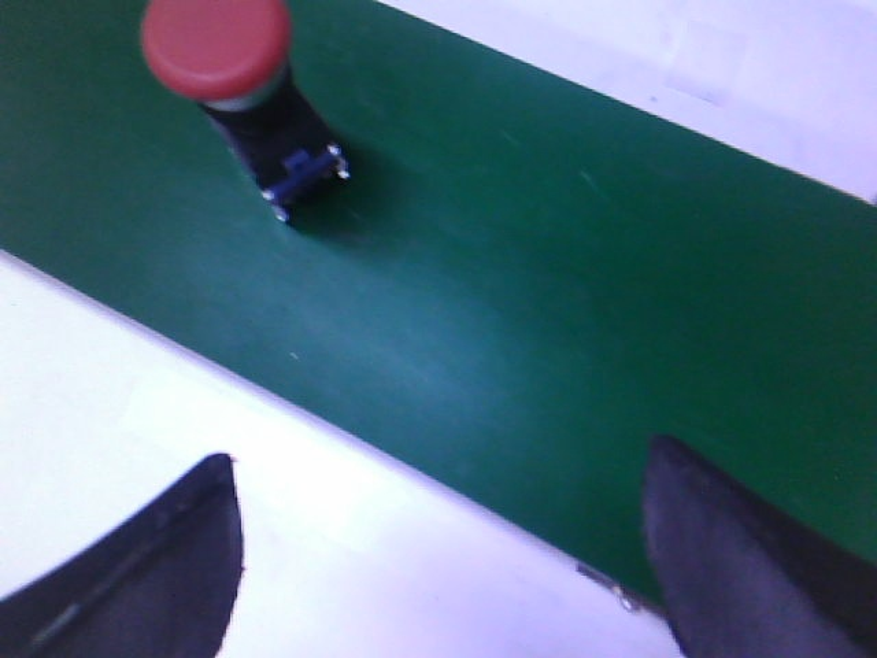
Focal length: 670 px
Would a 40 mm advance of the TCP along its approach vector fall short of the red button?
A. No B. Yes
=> B
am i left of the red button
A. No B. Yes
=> A
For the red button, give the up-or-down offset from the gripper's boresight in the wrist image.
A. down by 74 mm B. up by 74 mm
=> B
